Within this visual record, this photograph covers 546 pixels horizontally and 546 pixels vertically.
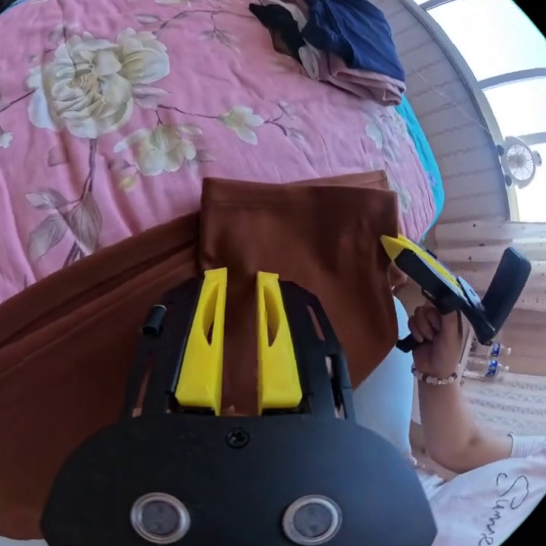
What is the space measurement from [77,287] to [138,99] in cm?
19.1

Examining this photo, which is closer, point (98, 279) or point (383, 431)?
point (98, 279)

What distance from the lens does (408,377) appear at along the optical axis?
34.8 centimetres

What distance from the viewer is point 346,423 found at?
5.1 centimetres

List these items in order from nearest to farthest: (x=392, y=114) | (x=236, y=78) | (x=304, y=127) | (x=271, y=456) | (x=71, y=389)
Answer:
1. (x=271, y=456)
2. (x=71, y=389)
3. (x=236, y=78)
4. (x=304, y=127)
5. (x=392, y=114)

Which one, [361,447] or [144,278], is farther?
[144,278]

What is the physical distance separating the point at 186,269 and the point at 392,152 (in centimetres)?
53.1

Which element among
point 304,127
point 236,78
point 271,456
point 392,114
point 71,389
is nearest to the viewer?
point 271,456

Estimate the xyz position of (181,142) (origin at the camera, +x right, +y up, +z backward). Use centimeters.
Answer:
(-8.5, 12.6, -16.9)

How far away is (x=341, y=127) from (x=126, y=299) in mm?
396

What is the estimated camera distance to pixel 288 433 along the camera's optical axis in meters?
0.048

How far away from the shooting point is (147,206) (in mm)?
156

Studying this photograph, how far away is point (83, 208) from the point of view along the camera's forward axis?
0.126 meters

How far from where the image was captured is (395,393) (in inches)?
12.71

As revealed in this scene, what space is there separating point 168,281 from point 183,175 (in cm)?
9.8

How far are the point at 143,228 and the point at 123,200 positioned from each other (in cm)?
3.1

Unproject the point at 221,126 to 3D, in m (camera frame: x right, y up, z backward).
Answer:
(-0.051, 0.156, -0.191)

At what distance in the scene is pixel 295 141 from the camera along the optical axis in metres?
0.246

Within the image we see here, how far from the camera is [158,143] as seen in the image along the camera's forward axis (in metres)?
0.158

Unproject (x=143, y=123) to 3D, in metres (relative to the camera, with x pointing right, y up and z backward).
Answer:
(-0.119, 0.145, -0.148)

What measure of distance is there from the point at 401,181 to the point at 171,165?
0.491 meters

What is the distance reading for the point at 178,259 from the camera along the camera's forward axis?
0.165m
